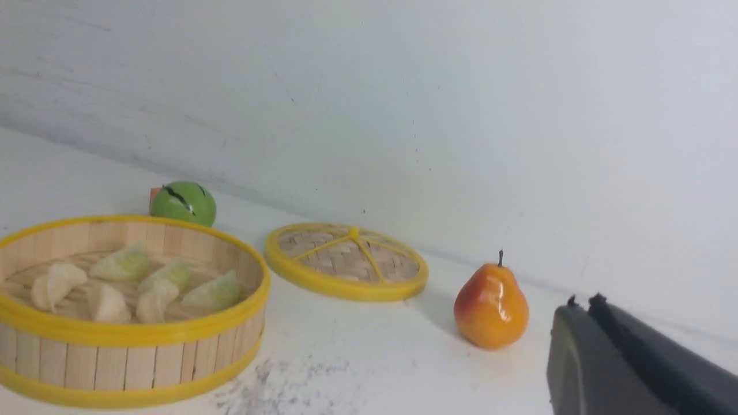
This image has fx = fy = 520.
**Please estimate how far the spot at (437, 385) lies from the spot at (611, 179). In mm, please. No need to be exact. Just the number.**
393

**Distance between the spot at (95, 372) and the spot at (384, 234) please
In mm, please. No need to be exact. Just the number.**
506

**So how far away from us is the spot at (95, 372) in this picture in mm? No need to be exact. Just the number.**
358

**Is the spot at (437, 385) nearer to the camera than the spot at (420, 69), or the other way round?**
spot at (437, 385)

**Which is nearer to us in this shot, the spot at (405, 311) or the spot at (413, 224)?**
spot at (405, 311)

**What distance is the spot at (384, 234) from the camera at in mm? No need to be exact. Just the number.**
816

**Work out how far the spot at (611, 179) is from the camera's viewpoint. In mm, please. No need to be exact. Just the number.**
697

